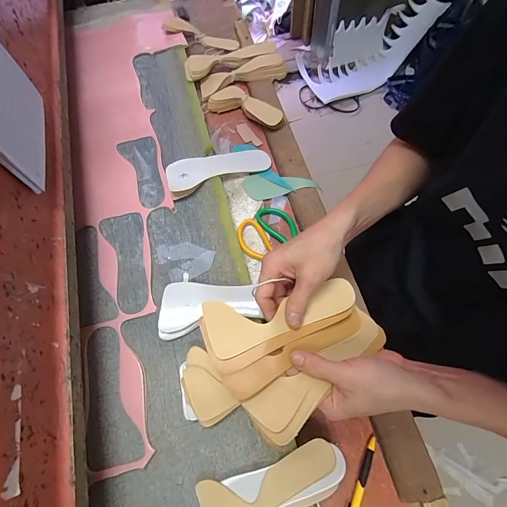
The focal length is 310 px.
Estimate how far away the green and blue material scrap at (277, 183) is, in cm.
60.5
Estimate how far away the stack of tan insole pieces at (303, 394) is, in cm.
35.4
